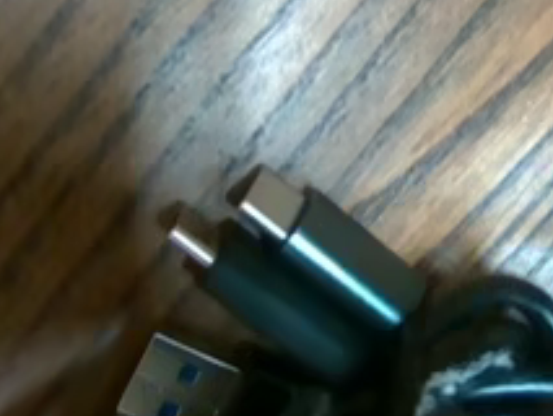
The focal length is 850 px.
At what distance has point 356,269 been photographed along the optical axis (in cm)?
10.9

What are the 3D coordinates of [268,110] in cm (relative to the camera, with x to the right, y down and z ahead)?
(-0.1, -1.3, 11.1)

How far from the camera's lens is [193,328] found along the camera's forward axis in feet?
0.385

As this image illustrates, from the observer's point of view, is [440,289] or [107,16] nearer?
[107,16]

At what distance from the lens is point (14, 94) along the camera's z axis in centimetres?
10.3

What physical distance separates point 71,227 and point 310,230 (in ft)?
0.097

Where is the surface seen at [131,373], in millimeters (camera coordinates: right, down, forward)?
(-19, 21, 117)

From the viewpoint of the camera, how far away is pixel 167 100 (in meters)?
0.108

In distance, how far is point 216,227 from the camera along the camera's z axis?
112mm

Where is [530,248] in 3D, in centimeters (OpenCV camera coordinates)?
(3.9, 0.6, 12.8)

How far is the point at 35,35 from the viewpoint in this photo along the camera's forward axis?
4.02 inches

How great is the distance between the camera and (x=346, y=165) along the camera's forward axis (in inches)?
4.57

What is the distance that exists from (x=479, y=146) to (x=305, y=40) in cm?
3.1

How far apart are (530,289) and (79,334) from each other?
64mm

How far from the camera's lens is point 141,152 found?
10.9cm

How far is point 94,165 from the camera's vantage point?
0.108m

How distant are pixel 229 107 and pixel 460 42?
34mm
